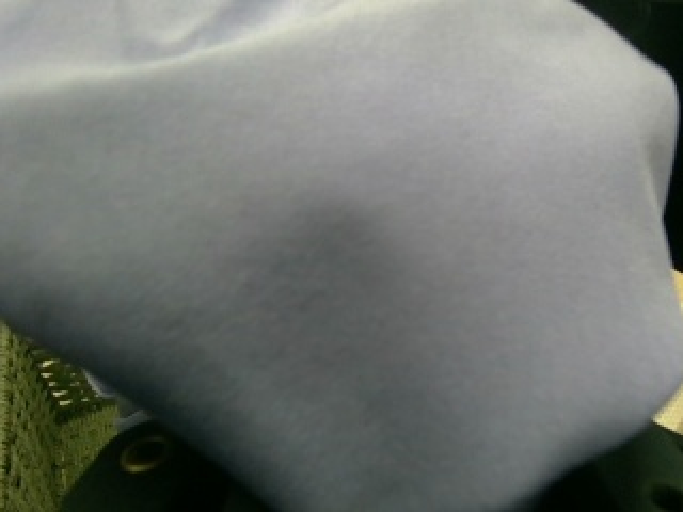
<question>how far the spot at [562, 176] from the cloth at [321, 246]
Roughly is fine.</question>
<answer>About 3 centimetres</answer>
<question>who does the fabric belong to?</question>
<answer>can't tell from the photo</answer>
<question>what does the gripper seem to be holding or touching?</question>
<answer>looks like a pale bluish-grey cloth</answer>
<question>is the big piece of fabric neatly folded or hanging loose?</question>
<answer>hanging loose</answer>
